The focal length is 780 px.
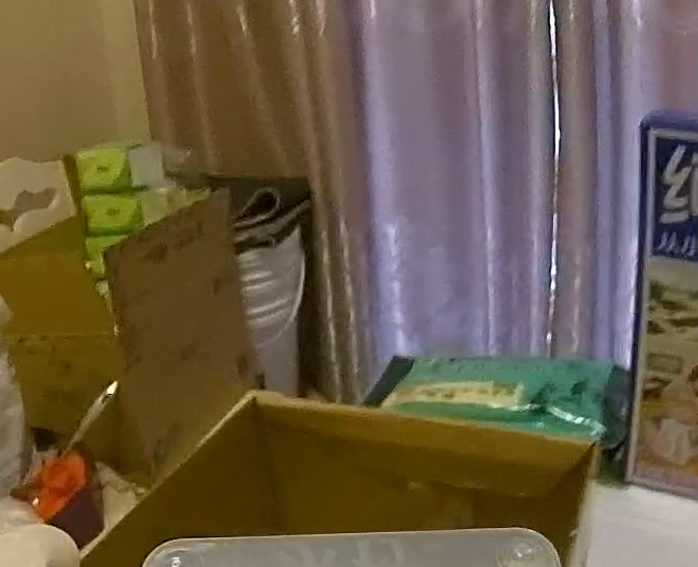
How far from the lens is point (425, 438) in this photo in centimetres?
43.0

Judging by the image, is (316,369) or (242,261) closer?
(242,261)

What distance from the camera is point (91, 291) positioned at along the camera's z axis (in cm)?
110.4

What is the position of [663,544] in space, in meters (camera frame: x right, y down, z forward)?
(0.220, 0.172, 0.495)

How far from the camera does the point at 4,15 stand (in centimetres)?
163.4

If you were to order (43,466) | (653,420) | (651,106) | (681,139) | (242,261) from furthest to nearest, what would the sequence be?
(242,261) → (651,106) → (43,466) → (653,420) → (681,139)

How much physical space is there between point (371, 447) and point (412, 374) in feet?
0.84

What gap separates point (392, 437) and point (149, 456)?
0.83m

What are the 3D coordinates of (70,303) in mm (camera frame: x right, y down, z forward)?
(-408, 16, 1116)

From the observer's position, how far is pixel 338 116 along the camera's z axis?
1.59 m

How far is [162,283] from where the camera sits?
122.1 centimetres

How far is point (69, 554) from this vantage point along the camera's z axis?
0.21m

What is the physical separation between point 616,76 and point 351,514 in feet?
3.75

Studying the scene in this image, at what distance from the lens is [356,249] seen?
5.472 ft

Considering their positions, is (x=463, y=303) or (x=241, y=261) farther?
(x=463, y=303)

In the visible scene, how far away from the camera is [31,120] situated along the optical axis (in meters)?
1.74

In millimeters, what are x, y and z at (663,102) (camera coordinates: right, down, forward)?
(559, -353, 1339)

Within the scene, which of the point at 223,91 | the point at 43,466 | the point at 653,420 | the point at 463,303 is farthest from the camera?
the point at 223,91

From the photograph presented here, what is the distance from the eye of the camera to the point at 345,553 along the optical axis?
12.7 cm

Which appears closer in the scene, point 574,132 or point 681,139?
point 681,139

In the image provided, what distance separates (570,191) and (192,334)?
737mm

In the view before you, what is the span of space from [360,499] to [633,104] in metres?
1.13

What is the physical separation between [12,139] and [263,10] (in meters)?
0.63
